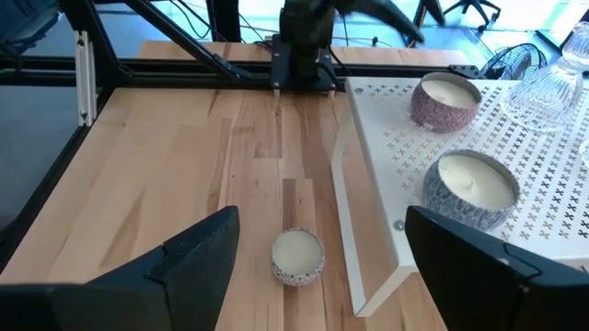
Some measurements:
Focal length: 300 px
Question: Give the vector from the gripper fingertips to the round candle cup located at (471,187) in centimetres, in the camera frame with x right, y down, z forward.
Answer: (10.9, -0.4, 9.9)

